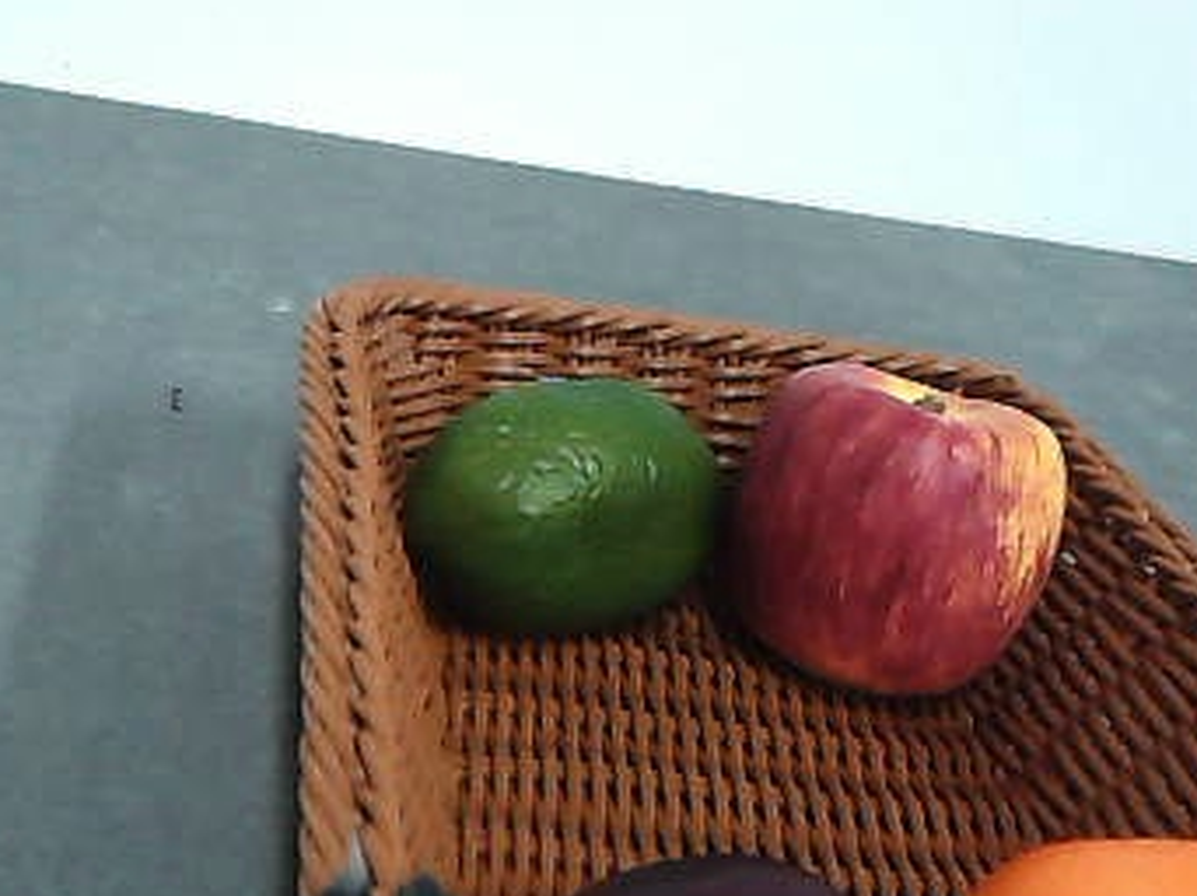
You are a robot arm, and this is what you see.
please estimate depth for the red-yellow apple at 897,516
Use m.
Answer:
0.336 meters
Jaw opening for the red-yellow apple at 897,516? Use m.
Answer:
0.067 meters
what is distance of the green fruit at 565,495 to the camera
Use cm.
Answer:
33.9 centimeters
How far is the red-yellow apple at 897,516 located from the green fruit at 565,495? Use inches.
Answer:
2.8 inches
